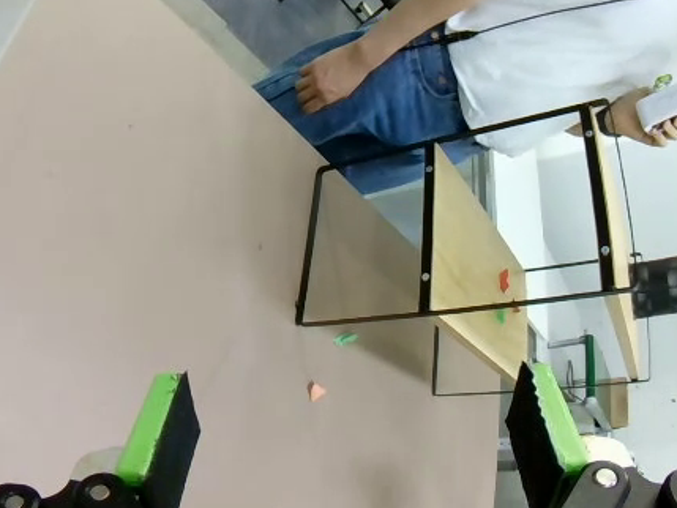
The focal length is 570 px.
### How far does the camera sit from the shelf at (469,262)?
About 26.2 inches from the camera.

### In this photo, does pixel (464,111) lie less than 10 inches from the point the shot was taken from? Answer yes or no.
No.

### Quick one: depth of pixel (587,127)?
21.1 inches from the camera.

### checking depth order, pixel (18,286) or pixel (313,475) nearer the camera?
Pixel (18,286) is closer.

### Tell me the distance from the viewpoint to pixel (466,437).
It's 41.6 inches away.

